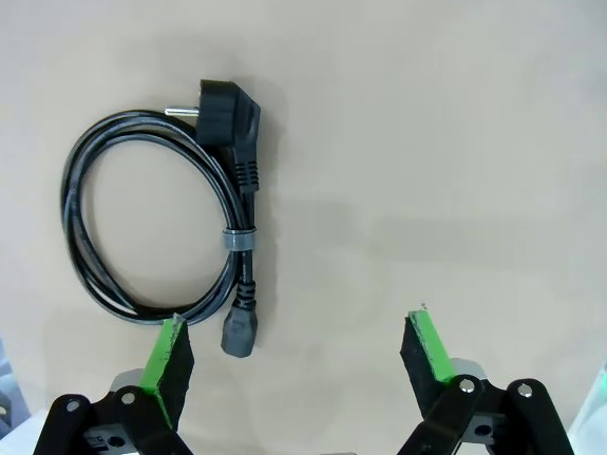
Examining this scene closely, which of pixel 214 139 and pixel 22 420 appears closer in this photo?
pixel 214 139

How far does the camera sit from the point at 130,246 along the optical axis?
0.851ft

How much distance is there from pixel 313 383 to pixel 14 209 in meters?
0.291

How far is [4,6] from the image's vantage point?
21.6 cm

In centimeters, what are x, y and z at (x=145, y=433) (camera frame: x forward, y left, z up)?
(8.1, 4.0, -5.2)

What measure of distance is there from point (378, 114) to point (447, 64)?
0.172ft

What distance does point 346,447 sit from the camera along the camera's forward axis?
0.290 m

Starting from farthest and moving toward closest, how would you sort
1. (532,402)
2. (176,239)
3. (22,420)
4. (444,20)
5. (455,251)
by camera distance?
(22,420) → (176,239) → (455,251) → (444,20) → (532,402)

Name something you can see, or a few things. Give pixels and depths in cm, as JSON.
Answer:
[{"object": "chunky plug", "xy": [225, 117], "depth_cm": 19.5}]

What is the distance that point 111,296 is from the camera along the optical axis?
26.7cm

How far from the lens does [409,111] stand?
21.2cm

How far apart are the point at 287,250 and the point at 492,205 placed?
0.134 meters

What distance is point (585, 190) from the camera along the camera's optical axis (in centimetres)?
20.9

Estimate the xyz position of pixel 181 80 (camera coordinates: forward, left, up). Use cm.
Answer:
(22.2, 7.7, 9.3)

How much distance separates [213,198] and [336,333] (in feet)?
0.403

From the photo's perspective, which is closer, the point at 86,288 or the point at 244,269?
the point at 244,269

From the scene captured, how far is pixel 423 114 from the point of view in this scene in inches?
8.33

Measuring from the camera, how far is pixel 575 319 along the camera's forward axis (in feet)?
0.772
